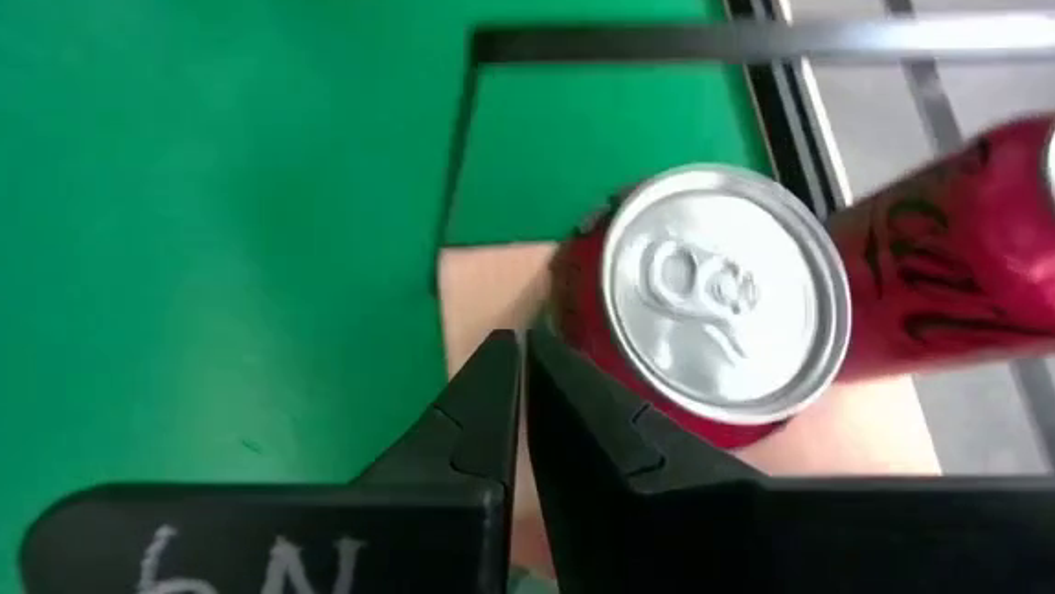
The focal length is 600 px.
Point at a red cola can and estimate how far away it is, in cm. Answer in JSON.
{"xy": [949, 241], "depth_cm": 16.1}
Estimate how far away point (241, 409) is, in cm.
26.3
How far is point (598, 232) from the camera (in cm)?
12.8
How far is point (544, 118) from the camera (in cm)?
32.6
